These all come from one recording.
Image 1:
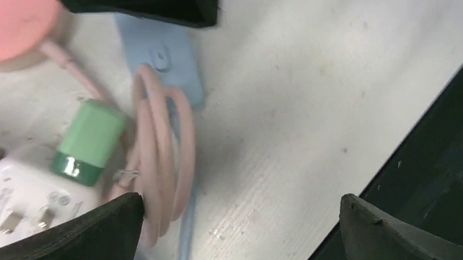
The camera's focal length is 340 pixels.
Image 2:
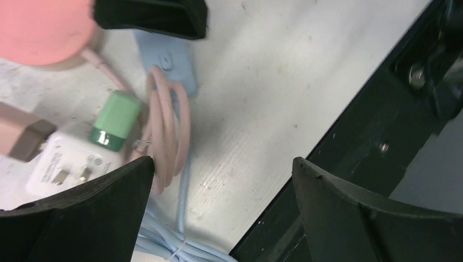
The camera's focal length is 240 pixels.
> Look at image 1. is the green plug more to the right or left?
left
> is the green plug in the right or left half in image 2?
left
